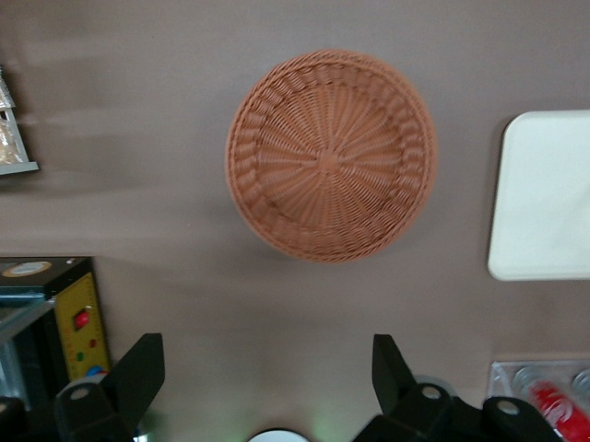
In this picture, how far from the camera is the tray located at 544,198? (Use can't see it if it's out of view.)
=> 560 millimetres
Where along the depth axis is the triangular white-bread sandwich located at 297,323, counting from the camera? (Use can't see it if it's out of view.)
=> can't see it
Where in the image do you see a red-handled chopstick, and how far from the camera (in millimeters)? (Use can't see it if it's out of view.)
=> can't see it
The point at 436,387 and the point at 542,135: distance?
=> 569 millimetres
